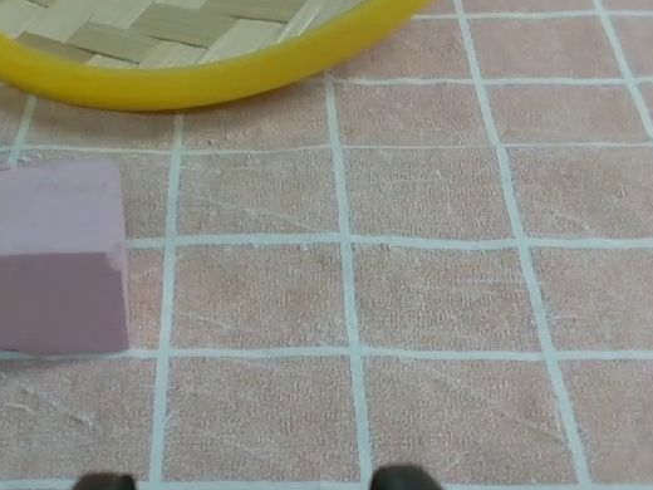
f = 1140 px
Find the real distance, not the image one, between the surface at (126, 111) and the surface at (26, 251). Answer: About 4.3 in apart.
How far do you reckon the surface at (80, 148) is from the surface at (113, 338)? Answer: Roughly 3.4 in in a straight line.
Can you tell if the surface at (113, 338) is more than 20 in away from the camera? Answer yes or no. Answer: no
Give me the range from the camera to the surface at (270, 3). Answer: 15.1 in, roughly.
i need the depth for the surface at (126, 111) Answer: 14.2 in.
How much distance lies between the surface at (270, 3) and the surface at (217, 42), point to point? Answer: It comes to 0.9 in.
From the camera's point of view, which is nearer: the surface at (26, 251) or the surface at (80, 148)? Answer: The surface at (26, 251), by the look of it.
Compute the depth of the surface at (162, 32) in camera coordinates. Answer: Estimated at 15.0 in.
